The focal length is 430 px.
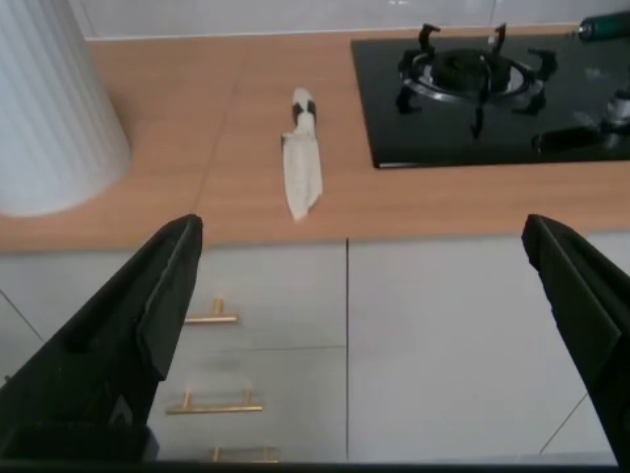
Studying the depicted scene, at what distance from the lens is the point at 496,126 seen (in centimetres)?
53.0

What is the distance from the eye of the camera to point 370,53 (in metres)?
0.728

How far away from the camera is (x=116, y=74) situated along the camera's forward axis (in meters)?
0.718

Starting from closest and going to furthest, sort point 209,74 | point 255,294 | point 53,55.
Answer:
point 53,55
point 255,294
point 209,74

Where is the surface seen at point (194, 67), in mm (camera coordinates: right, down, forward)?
(-200, -282, 717)

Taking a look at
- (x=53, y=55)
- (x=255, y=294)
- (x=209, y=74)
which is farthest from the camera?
(x=209, y=74)

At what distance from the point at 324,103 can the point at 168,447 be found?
0.726 meters

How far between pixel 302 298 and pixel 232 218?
14.5cm

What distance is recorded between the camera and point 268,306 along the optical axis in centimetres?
52.1

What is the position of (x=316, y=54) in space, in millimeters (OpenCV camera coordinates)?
(4, -322, 750)

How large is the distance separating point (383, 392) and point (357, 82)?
50.1 cm

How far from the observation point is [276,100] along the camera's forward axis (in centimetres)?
61.4

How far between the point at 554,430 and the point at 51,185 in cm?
100.6

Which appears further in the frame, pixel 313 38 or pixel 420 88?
pixel 313 38

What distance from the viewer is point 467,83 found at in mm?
599

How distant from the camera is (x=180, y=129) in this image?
0.560 metres

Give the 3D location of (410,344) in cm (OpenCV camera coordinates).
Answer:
(13.5, 15.3, 59.4)

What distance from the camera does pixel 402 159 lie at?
0.482 meters

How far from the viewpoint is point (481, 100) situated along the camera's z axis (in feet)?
1.902

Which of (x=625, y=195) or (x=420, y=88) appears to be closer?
(x=625, y=195)

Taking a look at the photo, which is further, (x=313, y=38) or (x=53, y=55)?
(x=313, y=38)

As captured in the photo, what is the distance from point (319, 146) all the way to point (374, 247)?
5.81 inches

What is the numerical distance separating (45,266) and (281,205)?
26.2cm
